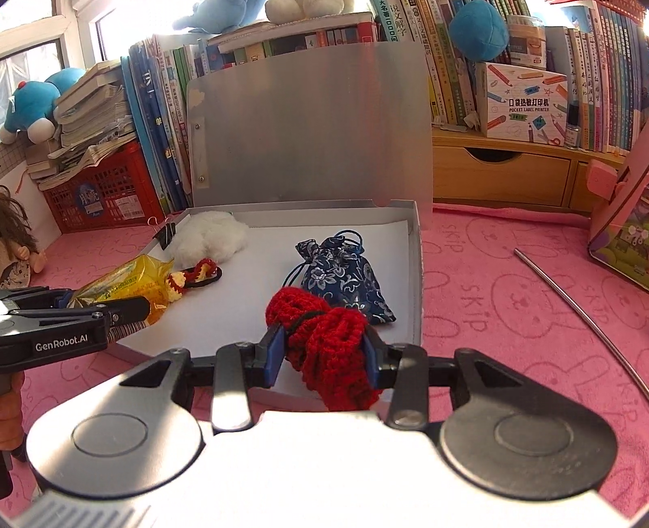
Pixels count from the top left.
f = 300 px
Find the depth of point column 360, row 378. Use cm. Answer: 11.9 centimetres.
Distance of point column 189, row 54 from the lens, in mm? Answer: The depth is 320 millimetres.
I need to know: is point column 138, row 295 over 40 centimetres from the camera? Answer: nope
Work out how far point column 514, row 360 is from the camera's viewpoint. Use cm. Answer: 17.9 centimetres from the camera.
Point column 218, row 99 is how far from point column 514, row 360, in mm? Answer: It's about 432 millimetres.
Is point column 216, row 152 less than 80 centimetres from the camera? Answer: yep
